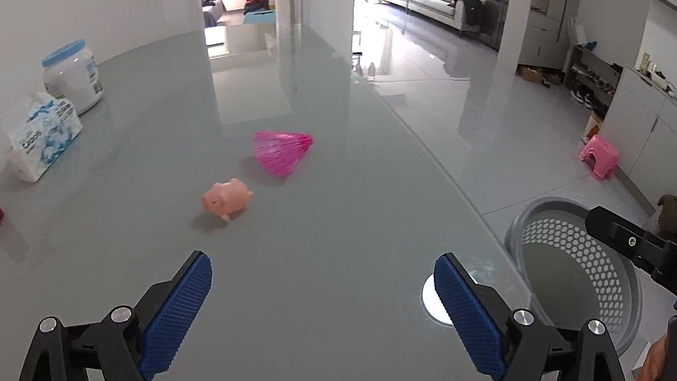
A person stands in front of the camera, facing it. Which of their hands, left or right, is farther from the pink pig toy at 227,198?
=> left
Suppose the image were accidentally flipped left-to-right. On which side of centre would the pink pig toy at 227,198 then be, left or right?
=> right
